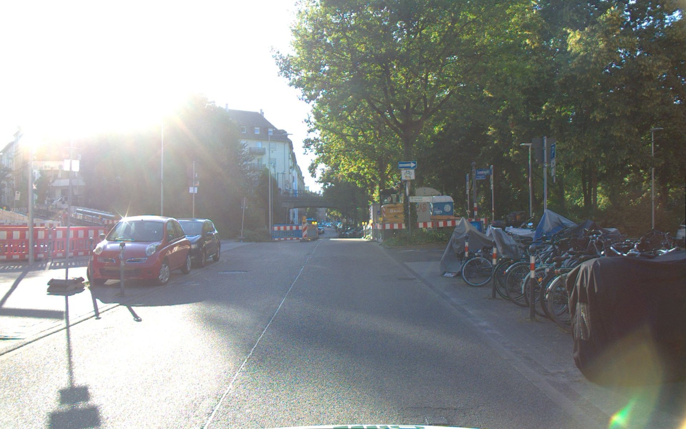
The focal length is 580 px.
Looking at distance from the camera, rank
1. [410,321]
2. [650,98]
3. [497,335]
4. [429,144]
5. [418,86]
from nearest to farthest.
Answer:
[497,335], [410,321], [418,86], [650,98], [429,144]

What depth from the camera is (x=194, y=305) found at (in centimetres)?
1024

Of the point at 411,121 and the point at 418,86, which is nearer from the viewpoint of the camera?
the point at 418,86

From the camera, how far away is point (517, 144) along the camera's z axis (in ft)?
104

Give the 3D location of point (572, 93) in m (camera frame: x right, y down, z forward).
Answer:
(11.00, -5.52, 28.40)

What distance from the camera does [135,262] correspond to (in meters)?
13.0

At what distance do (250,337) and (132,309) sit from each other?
3.95 m

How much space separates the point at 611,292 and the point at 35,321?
8.20 metres

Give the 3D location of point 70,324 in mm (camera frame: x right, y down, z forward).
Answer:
(-4311, 1665, 8935)

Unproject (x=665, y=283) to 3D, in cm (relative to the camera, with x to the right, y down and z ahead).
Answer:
(292, 64, 531)

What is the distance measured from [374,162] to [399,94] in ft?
61.6

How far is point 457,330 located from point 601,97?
79.2 ft

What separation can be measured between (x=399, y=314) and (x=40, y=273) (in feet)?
36.8

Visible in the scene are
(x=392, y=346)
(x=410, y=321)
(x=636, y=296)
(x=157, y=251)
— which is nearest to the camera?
(x=636, y=296)

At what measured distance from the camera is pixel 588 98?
95.3 ft

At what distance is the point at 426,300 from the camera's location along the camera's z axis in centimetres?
1035

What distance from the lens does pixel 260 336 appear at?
24.1 feet

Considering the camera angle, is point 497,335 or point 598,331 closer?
point 598,331

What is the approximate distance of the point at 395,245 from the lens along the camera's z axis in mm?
24887

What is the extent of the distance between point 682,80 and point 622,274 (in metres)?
34.7

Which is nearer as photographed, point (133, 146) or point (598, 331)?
point (598, 331)

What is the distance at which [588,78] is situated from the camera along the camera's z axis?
2860cm

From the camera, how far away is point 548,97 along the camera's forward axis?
32.6 meters
